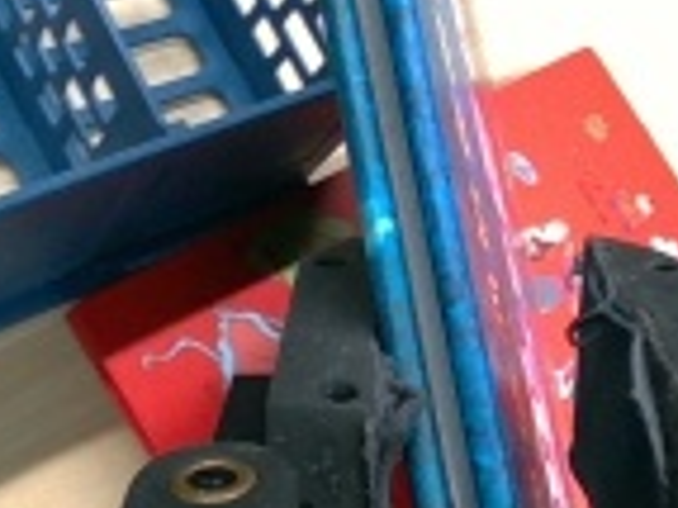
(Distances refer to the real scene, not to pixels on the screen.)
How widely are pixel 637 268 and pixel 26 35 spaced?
258 millimetres

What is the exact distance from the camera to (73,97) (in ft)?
1.019

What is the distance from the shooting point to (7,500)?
0.309m

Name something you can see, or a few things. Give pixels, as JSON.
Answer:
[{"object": "blue book", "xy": [438, 182]}]

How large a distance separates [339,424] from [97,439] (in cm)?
26.4

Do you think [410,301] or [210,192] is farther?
[210,192]

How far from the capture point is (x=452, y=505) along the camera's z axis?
0.285 feet

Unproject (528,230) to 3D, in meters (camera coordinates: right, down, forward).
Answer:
(0.071, -0.009, 0.379)

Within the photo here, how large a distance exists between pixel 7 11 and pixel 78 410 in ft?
0.413

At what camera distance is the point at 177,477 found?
73 mm

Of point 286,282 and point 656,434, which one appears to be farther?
point 286,282

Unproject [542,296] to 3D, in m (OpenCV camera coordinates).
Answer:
(0.075, 0.016, 0.370)

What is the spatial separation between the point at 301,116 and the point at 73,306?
0.103 metres

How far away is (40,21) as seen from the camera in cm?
30.8

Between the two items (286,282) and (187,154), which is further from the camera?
(286,282)

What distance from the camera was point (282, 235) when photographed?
34.0cm

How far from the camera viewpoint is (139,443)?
332 mm

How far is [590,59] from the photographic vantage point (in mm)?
418
